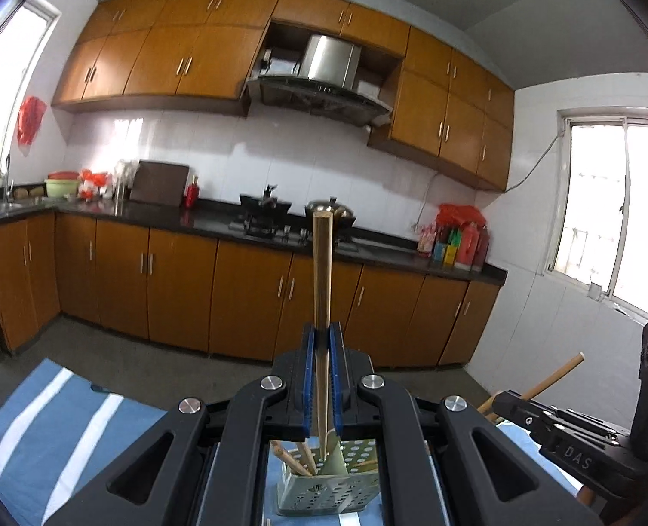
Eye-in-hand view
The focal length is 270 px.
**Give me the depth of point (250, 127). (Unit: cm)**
162.4 cm.

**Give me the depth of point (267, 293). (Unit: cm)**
135.7 cm.

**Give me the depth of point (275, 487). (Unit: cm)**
27.2 cm.

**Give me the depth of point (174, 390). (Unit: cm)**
106.1 cm.

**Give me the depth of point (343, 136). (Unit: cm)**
177.0 cm.

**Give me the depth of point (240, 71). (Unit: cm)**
118.0 cm.

